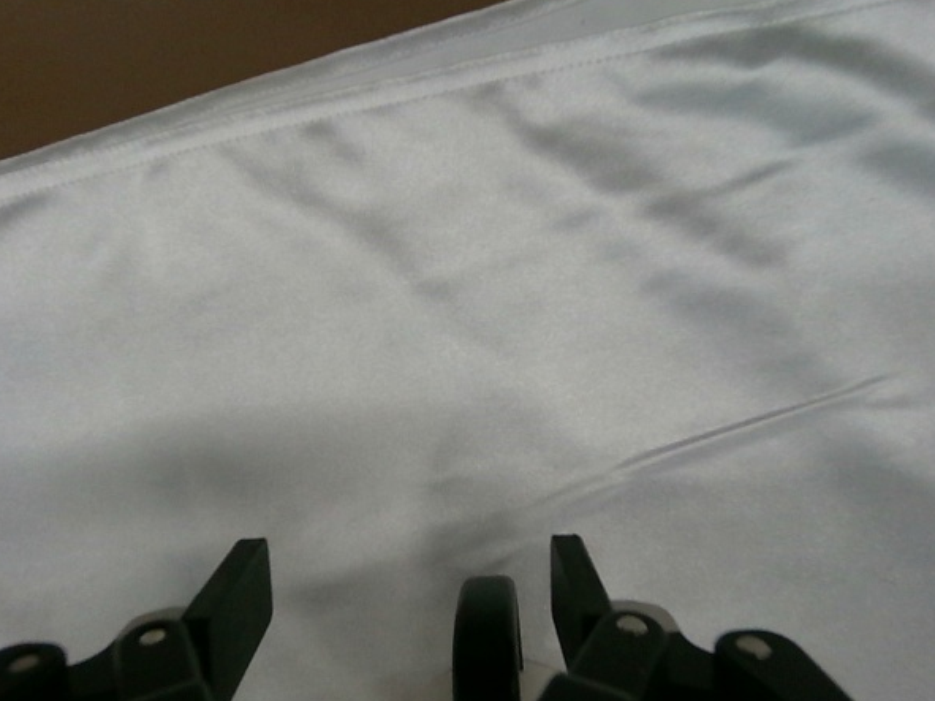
Q: Quick one: fingertip distance to the cloth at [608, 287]? I need it in metres.
A: 0.112 m
